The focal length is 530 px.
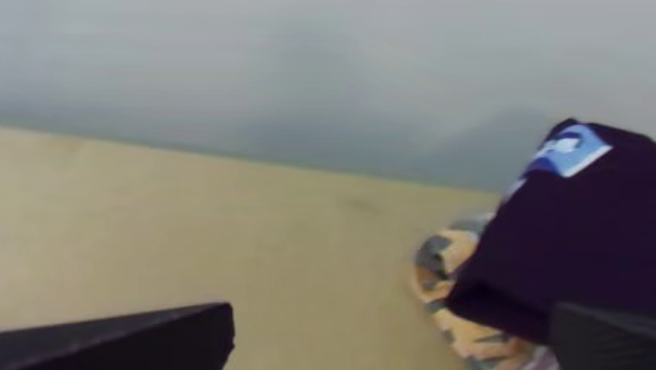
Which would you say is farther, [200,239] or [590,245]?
[200,239]

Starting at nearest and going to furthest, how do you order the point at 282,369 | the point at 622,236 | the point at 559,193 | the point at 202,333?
the point at 202,333
the point at 622,236
the point at 559,193
the point at 282,369

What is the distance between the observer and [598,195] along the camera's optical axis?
28.7cm

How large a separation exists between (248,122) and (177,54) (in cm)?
10.1

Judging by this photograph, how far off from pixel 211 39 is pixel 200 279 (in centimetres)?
22.4

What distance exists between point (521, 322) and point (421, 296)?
14.5 centimetres

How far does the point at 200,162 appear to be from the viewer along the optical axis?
0.495 m

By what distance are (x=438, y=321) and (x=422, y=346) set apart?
23 mm

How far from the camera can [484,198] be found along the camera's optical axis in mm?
503

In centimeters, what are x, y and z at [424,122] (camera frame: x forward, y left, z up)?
(53.1, -9.7, 6.4)

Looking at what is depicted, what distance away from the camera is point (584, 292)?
239mm

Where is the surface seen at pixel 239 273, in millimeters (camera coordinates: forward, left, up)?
(406, 70, -68)

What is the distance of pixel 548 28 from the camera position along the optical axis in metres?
0.456

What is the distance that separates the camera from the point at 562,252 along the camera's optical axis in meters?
0.261

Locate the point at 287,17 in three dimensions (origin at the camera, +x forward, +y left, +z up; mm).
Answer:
(464, 39, 151)

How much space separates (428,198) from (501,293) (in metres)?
0.240

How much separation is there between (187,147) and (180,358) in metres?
0.490

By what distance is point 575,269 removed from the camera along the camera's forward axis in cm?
25.1

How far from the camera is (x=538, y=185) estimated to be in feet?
0.999

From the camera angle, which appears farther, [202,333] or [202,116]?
[202,116]

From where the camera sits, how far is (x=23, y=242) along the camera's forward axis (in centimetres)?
39.5

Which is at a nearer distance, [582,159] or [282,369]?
[582,159]

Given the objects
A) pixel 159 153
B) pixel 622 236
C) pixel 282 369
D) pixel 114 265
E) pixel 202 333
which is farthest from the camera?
pixel 159 153
